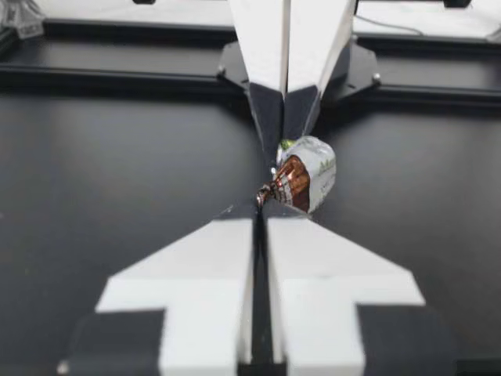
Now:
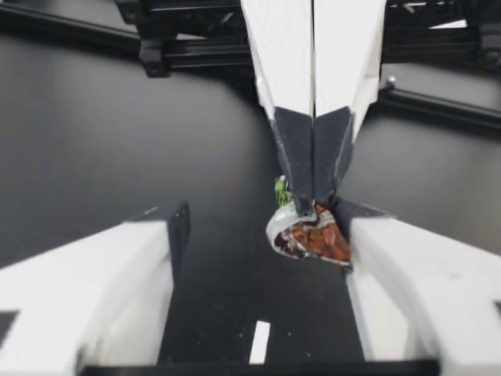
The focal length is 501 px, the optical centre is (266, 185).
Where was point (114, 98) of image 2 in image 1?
[111, 135]
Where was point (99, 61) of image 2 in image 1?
[91, 103]
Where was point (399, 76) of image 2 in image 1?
[385, 72]
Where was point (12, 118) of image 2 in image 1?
[17, 169]
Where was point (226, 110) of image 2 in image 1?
[220, 130]
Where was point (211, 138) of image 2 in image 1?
[209, 158]
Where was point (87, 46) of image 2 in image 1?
[78, 91]
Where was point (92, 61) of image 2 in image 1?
[85, 104]
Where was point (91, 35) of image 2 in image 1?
[81, 80]
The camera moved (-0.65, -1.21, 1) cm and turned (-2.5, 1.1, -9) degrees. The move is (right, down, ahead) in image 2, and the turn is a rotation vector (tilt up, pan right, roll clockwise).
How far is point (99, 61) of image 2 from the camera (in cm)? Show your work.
Match in image 1: (91, 103)
Lens distortion: small
Corrected for the turn = (91, 103) rotated by (2.5, -1.1, 9) degrees = (95, 52)
Shift in y = 52 - 61 = -9 px, too small to triangulate
Estimated depth ≈ 57.3 cm
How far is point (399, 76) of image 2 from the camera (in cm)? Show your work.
Match in image 1: (385, 72)
Lens distortion: small
Corrected for the turn = (385, 72) rotated by (2.5, -1.1, 9) degrees = (394, 69)
Shift in y = 69 - 76 = -7 px, too small to triangulate
Estimated depth ≈ 64.9 cm
